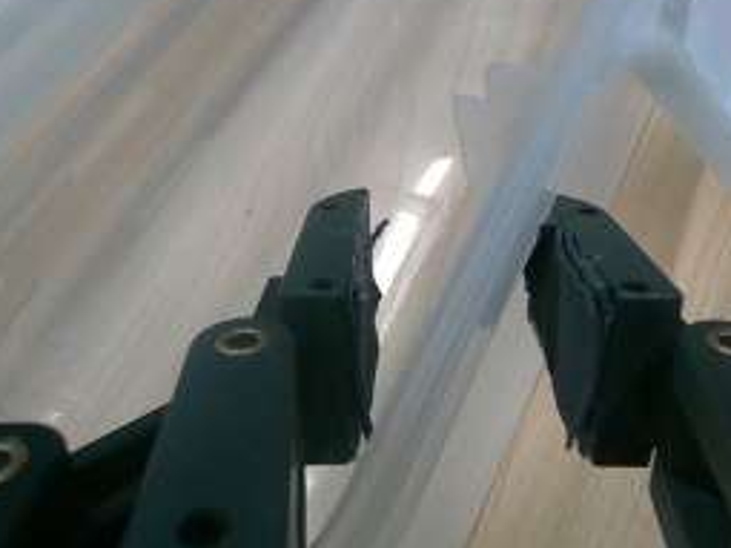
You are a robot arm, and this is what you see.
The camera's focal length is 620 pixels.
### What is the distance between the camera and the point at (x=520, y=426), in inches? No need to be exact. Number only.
7

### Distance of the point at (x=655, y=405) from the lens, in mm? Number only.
78

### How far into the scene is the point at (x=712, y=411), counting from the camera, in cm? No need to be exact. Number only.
6

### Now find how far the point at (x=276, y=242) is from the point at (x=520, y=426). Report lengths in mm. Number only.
102

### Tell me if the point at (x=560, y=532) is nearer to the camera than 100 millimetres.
No.

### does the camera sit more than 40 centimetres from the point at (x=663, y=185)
No.

